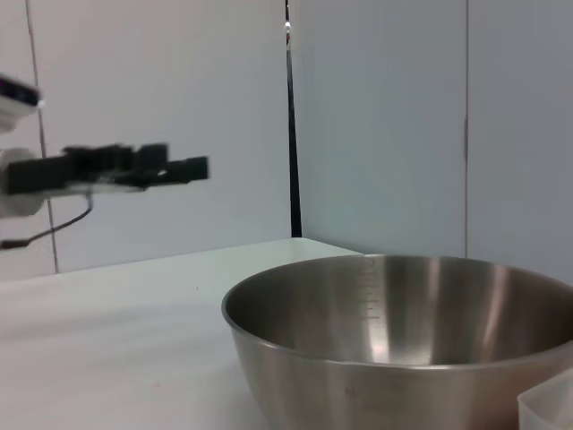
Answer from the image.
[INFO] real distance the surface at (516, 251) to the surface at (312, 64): 18.9 in
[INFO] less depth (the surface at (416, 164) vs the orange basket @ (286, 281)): no orange basket in this image
